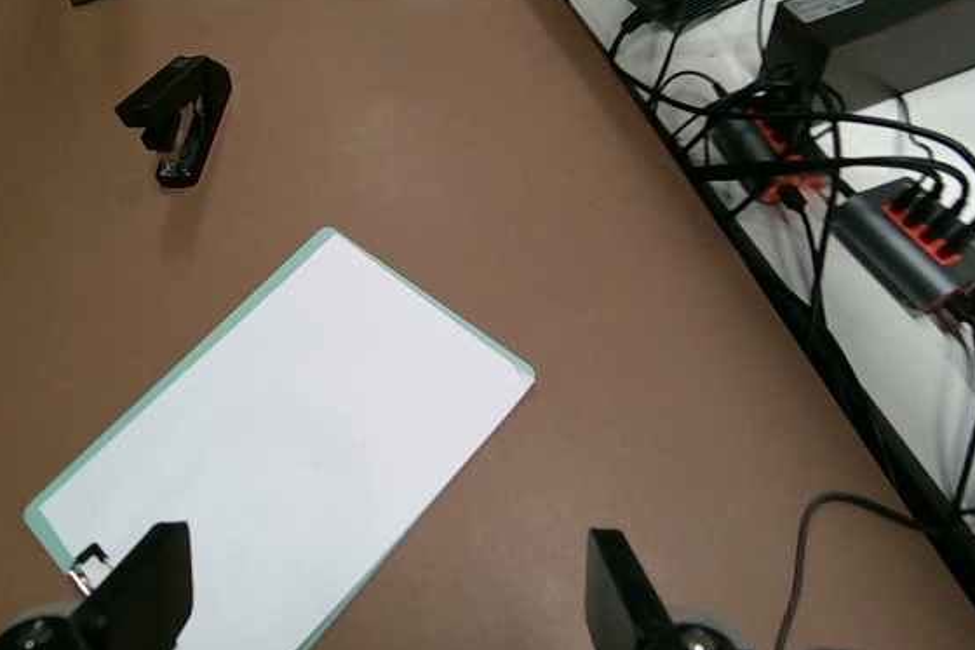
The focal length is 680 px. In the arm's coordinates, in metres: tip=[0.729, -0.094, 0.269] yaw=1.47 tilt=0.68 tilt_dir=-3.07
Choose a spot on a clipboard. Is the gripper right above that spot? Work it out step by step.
Clipboard: at (302, 438)
Spot straight below the gripper: (484, 638)
Gap right in the picture: about -0.121 m
Gap up in the picture: about 0.129 m
Picture right, in the arm's axes = (cos(yaw), sin(yaw)) = (cos(1.47), sin(1.47)) = (0.101, 0.995)
Picture up, in the arm's axes = (-sin(yaw), cos(yaw)) = (-0.995, 0.101)
Move = gap right * picture right + gap up * picture up = -0.121 * (0.101, 0.995) + 0.129 * (-0.995, 0.101) = (-0.141, -0.107) m
Goal = tip + move = (0.729, -0.094) + (-0.141, -0.107) = (0.588, -0.201) m
Distance to move = sqrt((-0.141)^2 + (-0.107)^2) = 0.177 m
Lined up (within 0.02 m)? 0.177 >= 0.02, so no
